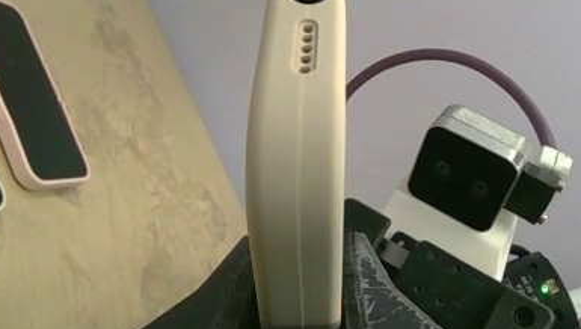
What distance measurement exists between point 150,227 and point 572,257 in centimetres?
50.3

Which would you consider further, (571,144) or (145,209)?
(571,144)

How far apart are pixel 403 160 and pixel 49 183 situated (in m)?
0.475

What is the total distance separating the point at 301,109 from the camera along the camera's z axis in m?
0.081

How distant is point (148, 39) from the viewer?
78.8 centimetres

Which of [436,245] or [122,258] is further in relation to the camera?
[122,258]

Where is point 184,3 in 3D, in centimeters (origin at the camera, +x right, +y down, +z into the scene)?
(-14.0, -21.6, 87.5)

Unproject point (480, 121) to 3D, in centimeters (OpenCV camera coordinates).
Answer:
(8.3, -1.9, 27.7)

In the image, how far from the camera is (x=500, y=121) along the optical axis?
0.780 m

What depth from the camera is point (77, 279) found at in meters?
0.452

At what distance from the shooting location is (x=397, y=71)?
0.810m

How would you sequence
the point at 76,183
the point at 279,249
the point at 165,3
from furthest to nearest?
the point at 165,3, the point at 76,183, the point at 279,249

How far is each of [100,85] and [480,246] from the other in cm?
43.7

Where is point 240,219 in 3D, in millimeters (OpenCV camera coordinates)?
(-59, 66, 801)

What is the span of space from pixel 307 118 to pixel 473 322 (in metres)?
0.198

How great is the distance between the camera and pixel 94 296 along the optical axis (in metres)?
0.460

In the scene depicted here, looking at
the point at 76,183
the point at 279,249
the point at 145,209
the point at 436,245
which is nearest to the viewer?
the point at 279,249

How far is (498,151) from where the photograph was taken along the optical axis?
10.31 inches

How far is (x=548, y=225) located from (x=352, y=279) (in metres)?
0.733

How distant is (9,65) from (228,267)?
40.6cm

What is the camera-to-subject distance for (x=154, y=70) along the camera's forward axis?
0.764m

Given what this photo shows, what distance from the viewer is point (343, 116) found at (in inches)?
3.26

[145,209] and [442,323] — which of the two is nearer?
[442,323]
